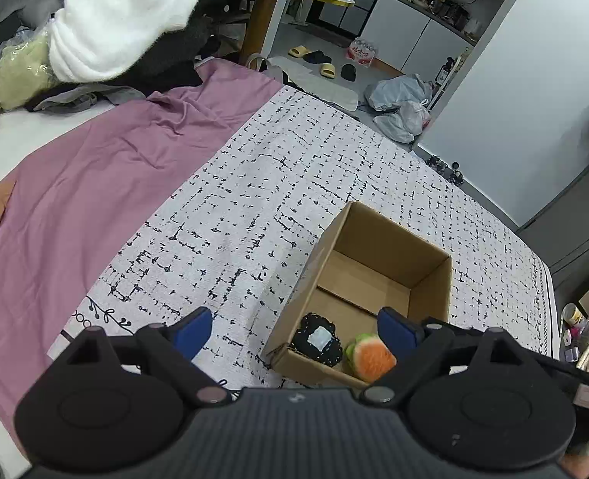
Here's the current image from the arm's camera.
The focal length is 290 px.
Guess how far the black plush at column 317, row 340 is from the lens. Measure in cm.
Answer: 29 cm.
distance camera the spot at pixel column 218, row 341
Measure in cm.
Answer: 28 cm.
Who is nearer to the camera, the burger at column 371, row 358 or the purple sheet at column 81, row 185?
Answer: The burger.
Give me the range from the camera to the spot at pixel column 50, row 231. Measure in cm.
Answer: 28 cm.
